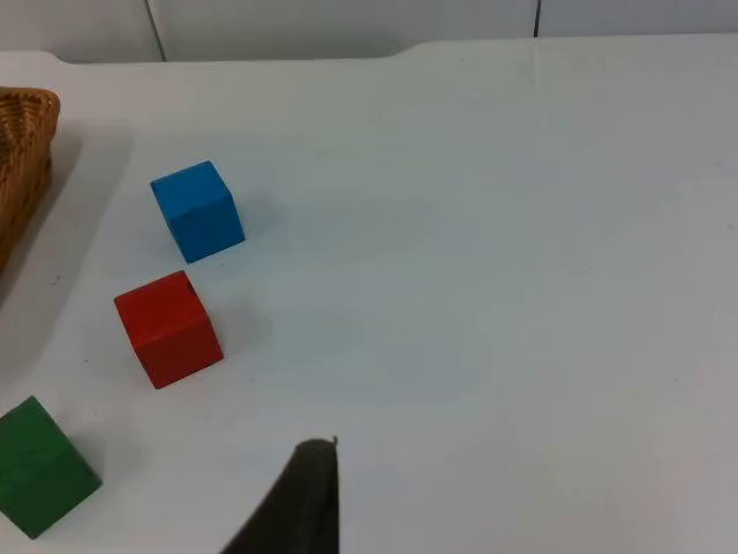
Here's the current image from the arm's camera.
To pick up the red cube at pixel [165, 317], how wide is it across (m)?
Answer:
Approximately 0.048 m.
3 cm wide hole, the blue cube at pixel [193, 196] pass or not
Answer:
No
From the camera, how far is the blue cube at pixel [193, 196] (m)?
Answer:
Roughly 0.527 m from the viewpoint.
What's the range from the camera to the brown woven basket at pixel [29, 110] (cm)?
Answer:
The depth is 61.1 cm.
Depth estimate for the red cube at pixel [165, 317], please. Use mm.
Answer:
The camera is 453 mm from the red cube at pixel [165, 317].
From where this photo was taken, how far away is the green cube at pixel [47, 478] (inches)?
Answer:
It's 15.6 in away.
